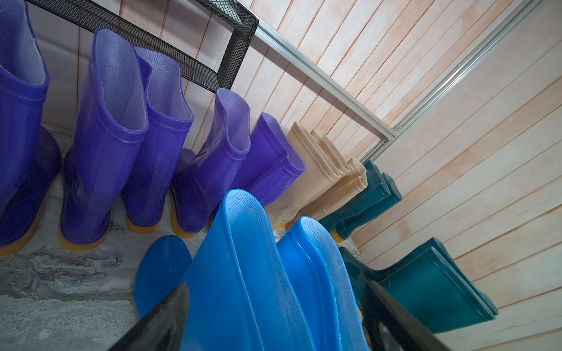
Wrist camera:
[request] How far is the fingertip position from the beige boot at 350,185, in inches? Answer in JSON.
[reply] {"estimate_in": 16.7}
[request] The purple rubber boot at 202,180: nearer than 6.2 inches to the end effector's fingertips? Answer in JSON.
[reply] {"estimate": false}
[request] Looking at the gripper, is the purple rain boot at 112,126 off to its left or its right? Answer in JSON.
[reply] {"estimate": "left"}
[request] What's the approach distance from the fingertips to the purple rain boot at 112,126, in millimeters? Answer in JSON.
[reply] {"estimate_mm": 109}
